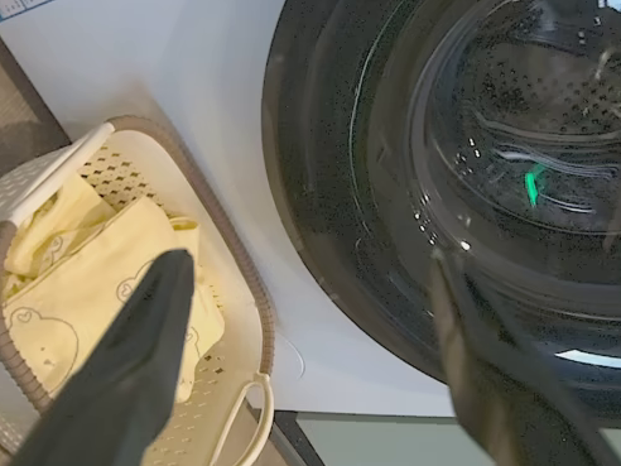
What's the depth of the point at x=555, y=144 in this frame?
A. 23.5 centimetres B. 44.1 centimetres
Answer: B.
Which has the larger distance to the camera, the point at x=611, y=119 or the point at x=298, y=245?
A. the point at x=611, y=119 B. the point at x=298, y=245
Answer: B.
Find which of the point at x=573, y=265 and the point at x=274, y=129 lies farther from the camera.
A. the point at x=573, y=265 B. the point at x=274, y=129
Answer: A.
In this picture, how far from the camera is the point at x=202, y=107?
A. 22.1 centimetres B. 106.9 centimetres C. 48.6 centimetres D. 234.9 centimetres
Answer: C.
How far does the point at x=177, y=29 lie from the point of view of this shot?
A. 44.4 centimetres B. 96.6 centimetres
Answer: A.
